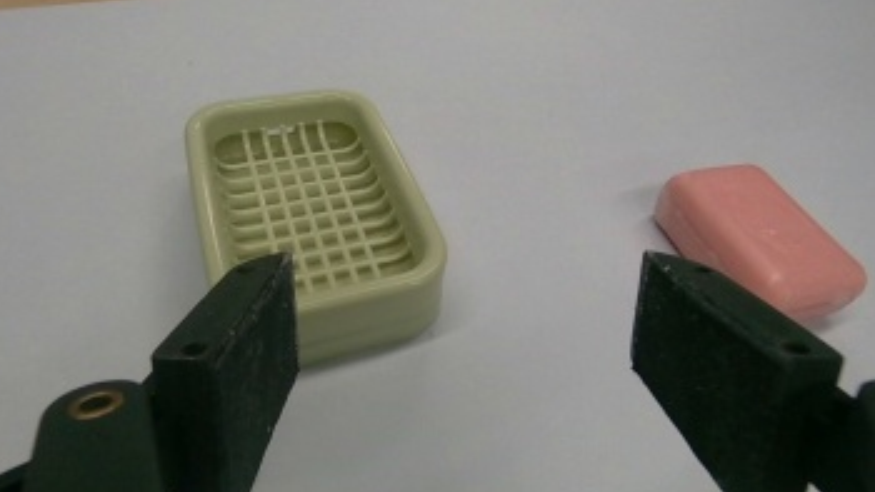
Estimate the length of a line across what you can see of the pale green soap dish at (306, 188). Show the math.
Physical size ≈ 8.3 cm
Edges: (202, 245), (423, 201)
Size in pixels = √((423 − 202)² + (245 − 201)²) = 225 px
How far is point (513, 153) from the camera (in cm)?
29.0
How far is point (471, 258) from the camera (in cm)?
23.8
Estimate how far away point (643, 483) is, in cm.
18.0
